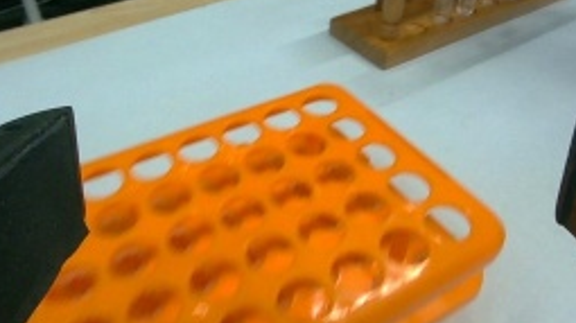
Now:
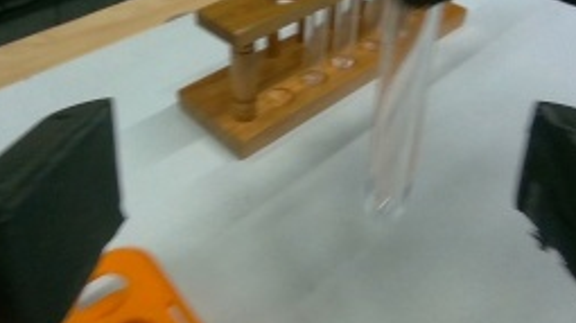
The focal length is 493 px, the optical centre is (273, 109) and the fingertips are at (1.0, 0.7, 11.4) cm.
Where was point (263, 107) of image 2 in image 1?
[402, 33]
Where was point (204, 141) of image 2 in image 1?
[352, 56]
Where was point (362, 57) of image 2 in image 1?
[481, 9]
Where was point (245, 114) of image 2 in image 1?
[390, 35]
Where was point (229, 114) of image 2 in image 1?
[374, 35]
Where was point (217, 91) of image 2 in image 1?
[364, 20]
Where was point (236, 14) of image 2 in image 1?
out of view
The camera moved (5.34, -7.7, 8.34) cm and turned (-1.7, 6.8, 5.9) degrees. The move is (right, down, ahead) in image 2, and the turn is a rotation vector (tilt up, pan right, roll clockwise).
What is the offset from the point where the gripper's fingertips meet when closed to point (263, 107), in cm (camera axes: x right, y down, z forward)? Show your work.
Same point in image 1: (402, 33)
Lens distortion: small
With the camera's turn undone = (402, 33) rotated by (1.7, -6.8, -5.9) degrees = (333, 10)
Parallax in y = 10 − 107 = -97 px
Pixels from centre = 10 − 109 = -99 px
Depth = (focal length × move down − pixels from centre × move ahead) ÷ parallax = (493 × (-7.7) − (-99) × 8.34) ÷ (-97) = (-3796.1 − (-825.66)) ÷ (-97) = -2970.44 ÷ (-97) = 30.6 cm
Right of the camera = (x − centre x) × depth ÷ focal length = (263 − 273) × 30.6 ÷ 493 = -0.6 cm
Down from the camera = (y − centre y) × depth ÷ focal length = (107 − 109) × 30.6 ÷ 493 = -0.1 cm
From the fingertips = (right, down, depth) − fingertips = (-0.6, -0.1, 30.6) − (1.0, 0.7, 11.4) = (-1.6, -0.8, 19.2) cm
Between the fingers? no
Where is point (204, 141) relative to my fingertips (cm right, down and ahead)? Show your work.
Same point in image 1: (352, 56)
Lens distortion: small
With the camera's turn undone = (352, 56) rotated by (1.7, -6.8, -5.9) degrees = (287, 37)
Parallax in y = 37 − 141 = -104 px
Pixels from centre = 37 − 109 = -72 px
Depth = (focal length × move down − pixels from centre × move ahead) ÷ parallax = (493 × (-7.7) − (-72) × 8.34) ÷ (-104) = (-3796.1 − (-600.48)) ÷ (-104) = -3195.62 ÷ (-104) = 30.7 cm
Right of the camera = (x − centre x) × depth ÷ focal length = (204 − 273) × 30.7 ÷ 493 = -4.3 cm
Down from the camera = (y − centre y) × depth ÷ focal length = (141 − 109) × 30.7 ÷ 493 = 2.0 cm
From the fingertips = (right, down, depth) − fingertips = (-4.3, 2.0, 30.7) − (1.0, 0.7, 11.4) = (-5.3, 1.3, 19.3) cm
Between the fingers? no
